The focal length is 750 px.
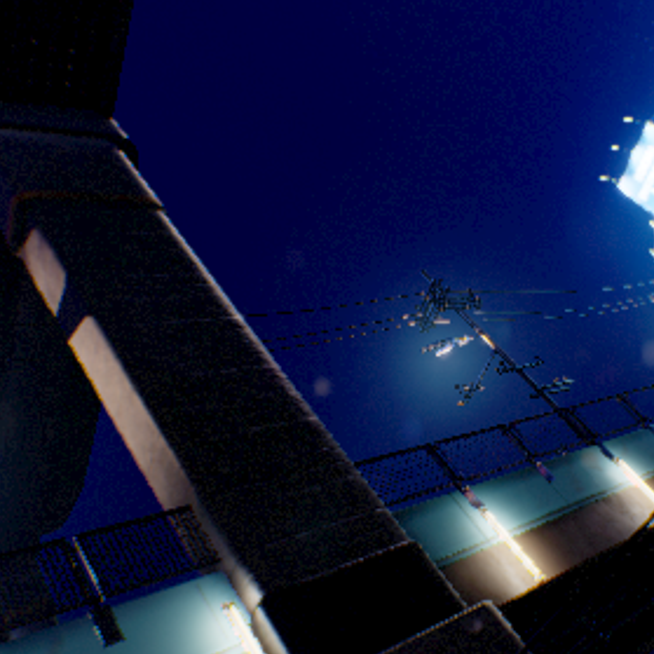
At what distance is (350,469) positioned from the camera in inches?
546

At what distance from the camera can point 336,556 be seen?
12108mm

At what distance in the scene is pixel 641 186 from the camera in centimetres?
2646

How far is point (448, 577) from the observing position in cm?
1330

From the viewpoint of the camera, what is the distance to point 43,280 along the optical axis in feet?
57.1

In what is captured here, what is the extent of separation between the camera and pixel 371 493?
13562mm

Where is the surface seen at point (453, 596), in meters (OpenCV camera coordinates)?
(2.17, 4.51, 12.05)

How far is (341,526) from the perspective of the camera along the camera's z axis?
12.7 m

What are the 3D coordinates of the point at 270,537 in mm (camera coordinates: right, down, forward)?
(-778, 3383, 12067)

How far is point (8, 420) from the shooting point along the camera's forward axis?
23640 millimetres

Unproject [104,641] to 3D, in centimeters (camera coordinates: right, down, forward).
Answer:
(-289, 431, 1068)

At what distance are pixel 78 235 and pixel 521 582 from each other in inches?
460

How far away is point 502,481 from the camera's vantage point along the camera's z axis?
1592 cm

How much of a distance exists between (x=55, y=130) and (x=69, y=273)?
588cm
